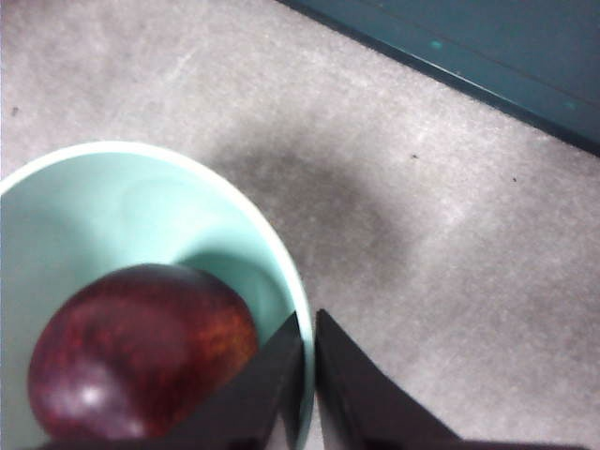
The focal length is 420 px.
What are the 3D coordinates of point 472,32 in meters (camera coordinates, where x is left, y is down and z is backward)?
(-0.059, -0.068, -0.151)

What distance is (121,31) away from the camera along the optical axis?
7.82 inches

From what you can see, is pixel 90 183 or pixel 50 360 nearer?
pixel 50 360

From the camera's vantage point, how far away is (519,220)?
144mm

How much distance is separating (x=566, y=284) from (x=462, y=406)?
2.09 inches

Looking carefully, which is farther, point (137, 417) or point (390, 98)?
point (390, 98)

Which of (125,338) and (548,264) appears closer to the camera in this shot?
(125,338)

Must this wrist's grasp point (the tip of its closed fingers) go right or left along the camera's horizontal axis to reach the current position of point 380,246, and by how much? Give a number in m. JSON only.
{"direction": "right", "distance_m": 0.026}

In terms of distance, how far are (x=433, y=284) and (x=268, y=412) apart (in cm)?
9.3

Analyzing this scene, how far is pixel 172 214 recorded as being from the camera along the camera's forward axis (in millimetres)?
150

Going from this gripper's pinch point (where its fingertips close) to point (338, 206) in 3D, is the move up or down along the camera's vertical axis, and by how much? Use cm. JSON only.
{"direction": "up", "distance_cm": 3.6}

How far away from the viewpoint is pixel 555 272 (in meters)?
0.14

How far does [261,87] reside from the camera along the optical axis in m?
0.18

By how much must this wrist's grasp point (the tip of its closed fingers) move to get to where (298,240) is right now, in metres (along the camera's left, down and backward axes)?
(0.005, -0.023, -0.042)

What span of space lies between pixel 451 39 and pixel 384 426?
0.446 ft

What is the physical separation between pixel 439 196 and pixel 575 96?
5.3 cm

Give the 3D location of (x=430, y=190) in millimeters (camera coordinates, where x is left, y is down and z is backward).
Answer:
(-45, -12, -153)

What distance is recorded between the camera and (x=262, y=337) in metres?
0.15

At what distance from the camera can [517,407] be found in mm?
139

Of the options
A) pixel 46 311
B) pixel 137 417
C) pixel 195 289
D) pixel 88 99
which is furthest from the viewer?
pixel 88 99

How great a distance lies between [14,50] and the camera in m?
0.22

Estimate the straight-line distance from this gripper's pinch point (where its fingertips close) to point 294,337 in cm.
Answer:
2.0

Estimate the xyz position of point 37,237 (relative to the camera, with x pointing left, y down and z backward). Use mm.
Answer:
(89, 5, -140)

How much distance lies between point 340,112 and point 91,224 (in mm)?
100

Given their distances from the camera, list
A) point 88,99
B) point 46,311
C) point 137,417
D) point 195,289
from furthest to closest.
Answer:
point 88,99
point 46,311
point 195,289
point 137,417

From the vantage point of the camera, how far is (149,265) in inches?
5.13

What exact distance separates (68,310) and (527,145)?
0.499 ft
